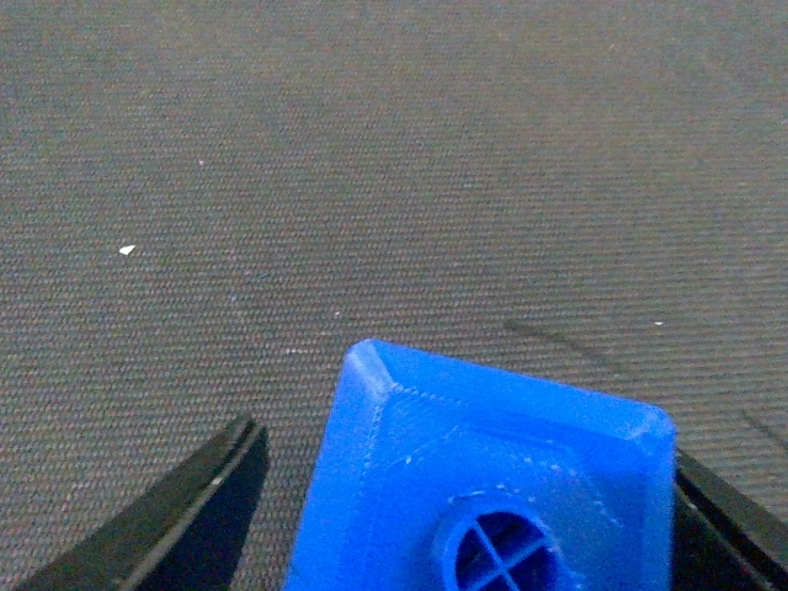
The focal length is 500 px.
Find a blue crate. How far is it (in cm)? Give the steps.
Position in the image: (466, 477)
Endpoints: (317, 466), (672, 466)
Apparent size = 672 - 317 = 355 px
Real size ≈ 5.4 cm
Depth = focal length · real size / apparent size = 500 · 5.4 / 355 = 7.6 cm
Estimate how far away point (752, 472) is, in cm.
13.0
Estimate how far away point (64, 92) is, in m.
0.170
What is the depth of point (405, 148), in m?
0.169
